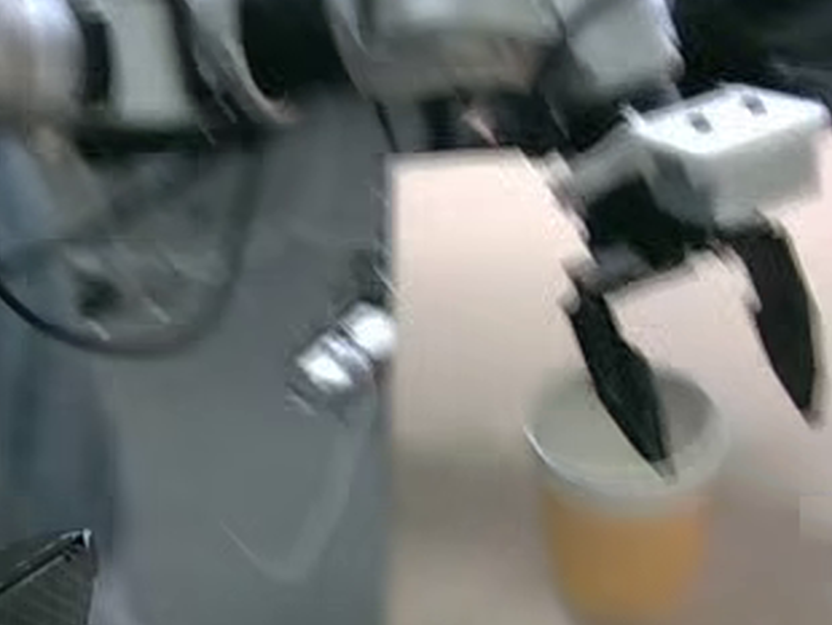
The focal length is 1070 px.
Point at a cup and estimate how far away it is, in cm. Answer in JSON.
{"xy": [624, 519], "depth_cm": 37.9}
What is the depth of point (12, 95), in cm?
41.0
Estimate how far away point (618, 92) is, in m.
0.391
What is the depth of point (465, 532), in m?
0.465
